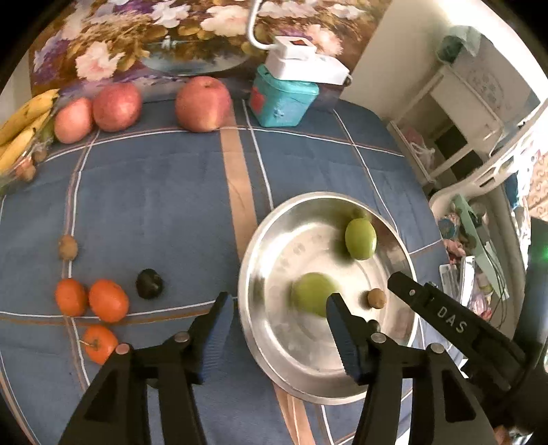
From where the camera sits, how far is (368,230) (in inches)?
9.13

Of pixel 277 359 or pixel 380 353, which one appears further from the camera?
pixel 277 359

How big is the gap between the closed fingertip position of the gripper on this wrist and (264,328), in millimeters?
73

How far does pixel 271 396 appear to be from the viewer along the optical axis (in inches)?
6.50

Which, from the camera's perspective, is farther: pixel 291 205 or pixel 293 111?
pixel 293 111

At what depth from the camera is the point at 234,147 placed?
247mm

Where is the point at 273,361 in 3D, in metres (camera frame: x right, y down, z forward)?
(-0.003, 0.105, 0.160)

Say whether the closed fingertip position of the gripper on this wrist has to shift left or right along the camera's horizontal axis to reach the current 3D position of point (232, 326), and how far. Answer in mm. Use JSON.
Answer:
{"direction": "left", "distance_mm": 41}

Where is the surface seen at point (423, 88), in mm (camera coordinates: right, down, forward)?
(395, -408, 351)

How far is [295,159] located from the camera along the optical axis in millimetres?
275

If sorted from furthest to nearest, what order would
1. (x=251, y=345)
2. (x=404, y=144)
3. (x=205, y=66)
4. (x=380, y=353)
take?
(x=404, y=144), (x=205, y=66), (x=251, y=345), (x=380, y=353)

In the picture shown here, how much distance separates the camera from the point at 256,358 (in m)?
0.15

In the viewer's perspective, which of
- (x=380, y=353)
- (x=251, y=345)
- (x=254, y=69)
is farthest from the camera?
(x=254, y=69)

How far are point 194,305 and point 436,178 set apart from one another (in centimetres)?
59.8

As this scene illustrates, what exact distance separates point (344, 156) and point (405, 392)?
393 millimetres

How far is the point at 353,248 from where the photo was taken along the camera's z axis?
237 mm

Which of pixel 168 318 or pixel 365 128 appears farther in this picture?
pixel 365 128

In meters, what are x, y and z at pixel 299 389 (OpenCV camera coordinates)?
(0.019, 0.129, 0.148)

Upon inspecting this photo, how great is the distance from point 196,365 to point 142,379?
26 millimetres

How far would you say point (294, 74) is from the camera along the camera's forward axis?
0.686ft

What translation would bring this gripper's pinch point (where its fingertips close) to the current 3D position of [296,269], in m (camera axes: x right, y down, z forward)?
(0.021, -0.004, 0.092)

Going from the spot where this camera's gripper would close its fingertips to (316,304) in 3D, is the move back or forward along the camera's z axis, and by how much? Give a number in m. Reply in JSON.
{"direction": "forward", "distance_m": 0.056}

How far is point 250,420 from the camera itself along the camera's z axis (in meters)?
0.15

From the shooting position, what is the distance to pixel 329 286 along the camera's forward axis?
0.19 meters

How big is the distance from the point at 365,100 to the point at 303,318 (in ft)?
1.77

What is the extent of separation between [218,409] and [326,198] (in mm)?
250

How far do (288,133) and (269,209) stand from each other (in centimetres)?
14.9
